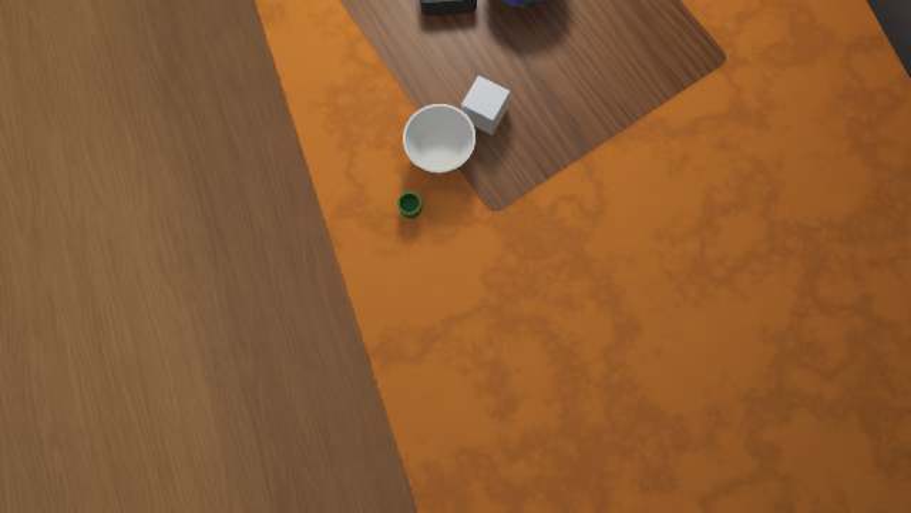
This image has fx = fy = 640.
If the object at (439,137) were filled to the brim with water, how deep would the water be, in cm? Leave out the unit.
4.1
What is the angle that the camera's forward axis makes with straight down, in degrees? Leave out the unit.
13
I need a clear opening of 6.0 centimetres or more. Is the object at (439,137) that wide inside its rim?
yes
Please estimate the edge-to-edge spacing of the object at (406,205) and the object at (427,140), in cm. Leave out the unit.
3.5
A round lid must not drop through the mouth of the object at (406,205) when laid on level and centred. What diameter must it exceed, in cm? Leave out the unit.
2.7
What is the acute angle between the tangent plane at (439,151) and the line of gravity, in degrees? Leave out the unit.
90
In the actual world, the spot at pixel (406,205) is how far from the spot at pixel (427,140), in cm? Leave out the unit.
10.3
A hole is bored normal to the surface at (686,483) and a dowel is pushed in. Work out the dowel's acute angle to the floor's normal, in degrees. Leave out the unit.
0
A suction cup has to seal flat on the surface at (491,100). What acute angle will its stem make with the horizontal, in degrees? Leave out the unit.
90
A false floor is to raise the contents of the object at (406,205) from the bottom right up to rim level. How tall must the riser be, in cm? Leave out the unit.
2.1
